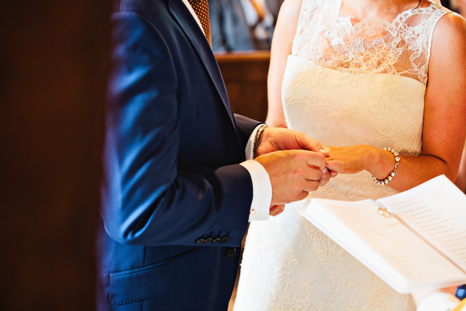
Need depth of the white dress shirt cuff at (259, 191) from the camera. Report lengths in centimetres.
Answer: Approx. 81.2 centimetres.
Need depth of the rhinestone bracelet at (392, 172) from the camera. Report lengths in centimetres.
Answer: Approx. 97.2 centimetres.
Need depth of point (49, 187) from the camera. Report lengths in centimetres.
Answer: Approx. 41.7 centimetres.
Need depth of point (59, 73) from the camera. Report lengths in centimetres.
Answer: Approx. 41.5 centimetres.
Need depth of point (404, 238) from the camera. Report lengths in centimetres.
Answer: Approx. 83.9 centimetres.
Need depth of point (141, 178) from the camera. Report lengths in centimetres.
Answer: Approx. 72.0 centimetres.
